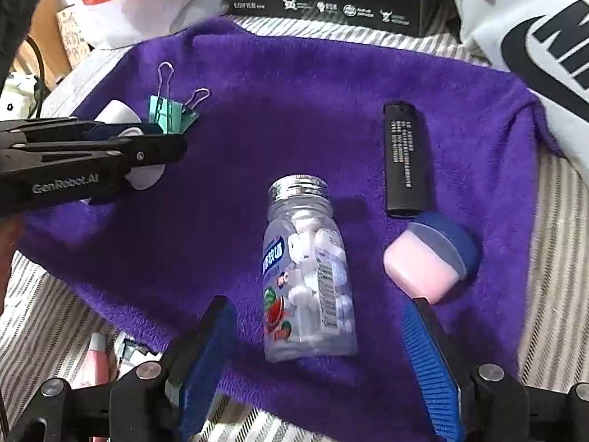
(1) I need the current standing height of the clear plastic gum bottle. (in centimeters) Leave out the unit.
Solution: 4.0
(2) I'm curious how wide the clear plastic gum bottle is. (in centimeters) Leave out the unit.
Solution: 3.6
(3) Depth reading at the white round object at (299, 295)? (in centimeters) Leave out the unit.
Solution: 12.5
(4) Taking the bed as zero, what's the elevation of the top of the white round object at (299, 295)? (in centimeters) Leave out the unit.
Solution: 3.9
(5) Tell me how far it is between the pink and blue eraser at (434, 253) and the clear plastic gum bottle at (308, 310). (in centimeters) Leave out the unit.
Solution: 6.1
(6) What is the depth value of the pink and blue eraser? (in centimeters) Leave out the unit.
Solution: 14.4
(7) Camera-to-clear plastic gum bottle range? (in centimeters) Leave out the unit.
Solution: 12.2
